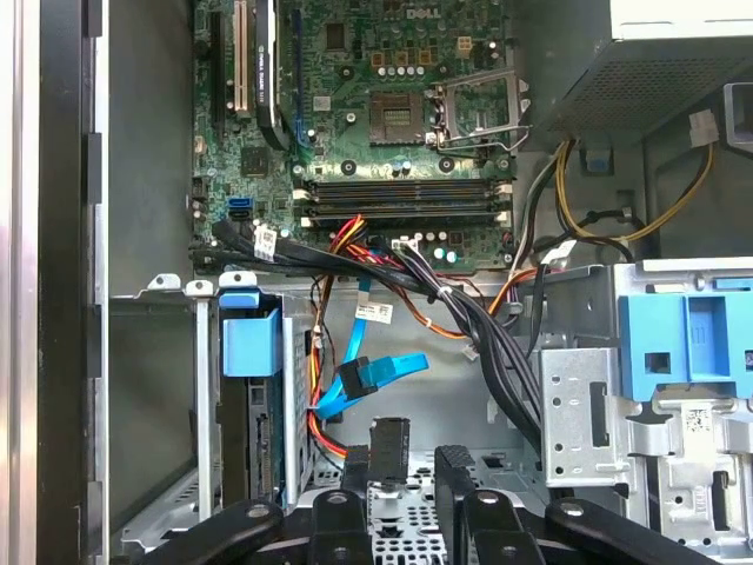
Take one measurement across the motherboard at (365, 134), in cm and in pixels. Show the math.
Actual span ~ 24.8 cm
Edge pixels: (194, 131), (523, 137)
Apparent span = sqrt((523 - 194)**2 + (137 - 131)**2) = 329 px
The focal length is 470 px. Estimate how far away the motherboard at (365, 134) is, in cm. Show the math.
Depth = focal length * actual span / apparent span = 470 * 24.8 / 329 = 35.4 cm
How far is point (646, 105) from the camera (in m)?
0.288
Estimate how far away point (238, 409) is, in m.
0.215
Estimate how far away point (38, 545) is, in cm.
19.2
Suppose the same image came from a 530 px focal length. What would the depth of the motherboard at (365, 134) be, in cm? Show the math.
Depth = focal length * actual span / apparent span = 530 * 24.8 / 329 = 40.0 cm
